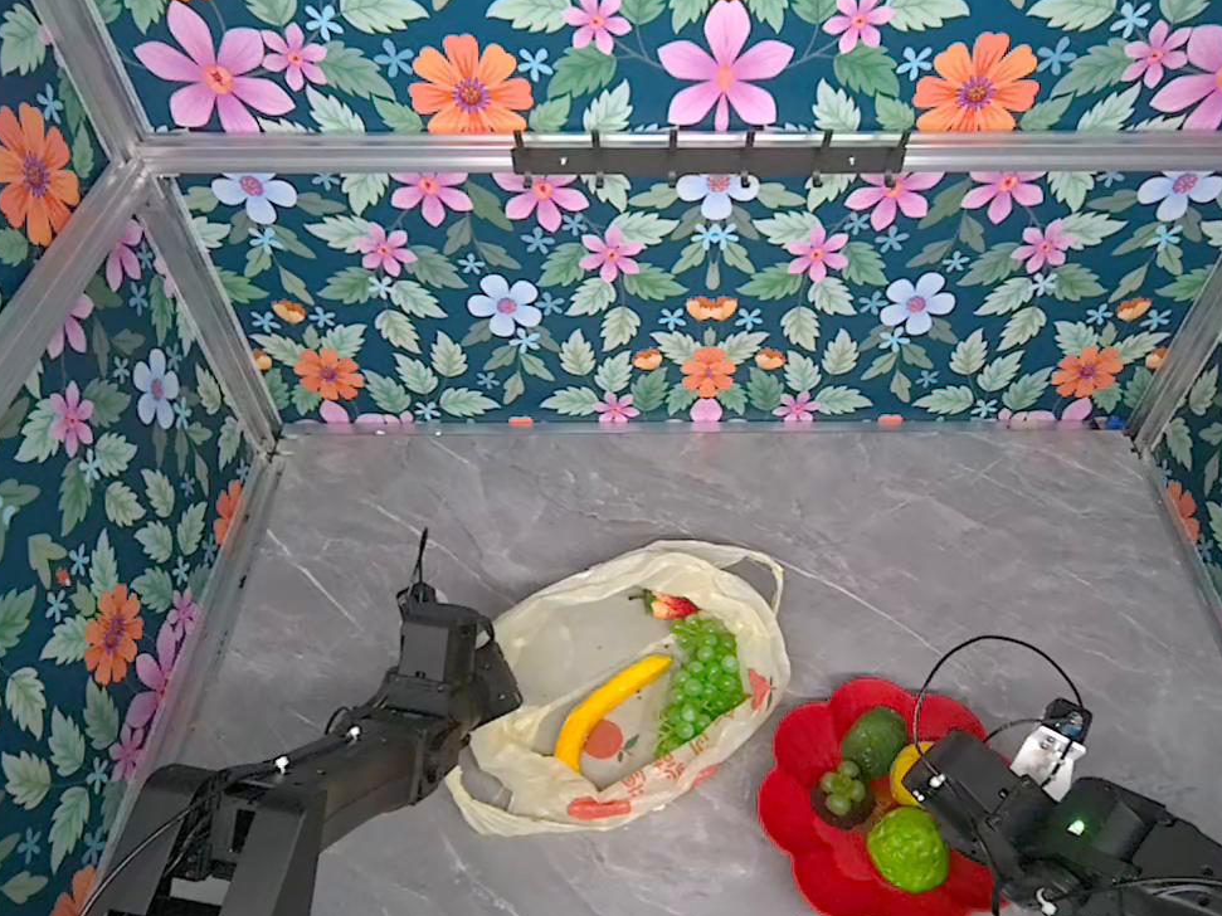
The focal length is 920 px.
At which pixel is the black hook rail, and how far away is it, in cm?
(829, 161), 93.0 cm
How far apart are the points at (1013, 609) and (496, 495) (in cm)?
63.6
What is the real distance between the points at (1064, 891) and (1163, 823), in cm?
7.5
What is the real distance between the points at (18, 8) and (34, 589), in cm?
51.1
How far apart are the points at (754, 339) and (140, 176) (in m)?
0.699
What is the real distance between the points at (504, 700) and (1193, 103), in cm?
90.3
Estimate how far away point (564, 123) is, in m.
0.947
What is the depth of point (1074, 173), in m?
0.992
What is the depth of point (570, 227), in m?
1.043
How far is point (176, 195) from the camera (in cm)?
100.0
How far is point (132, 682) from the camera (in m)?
0.993
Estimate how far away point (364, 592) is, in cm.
107.2
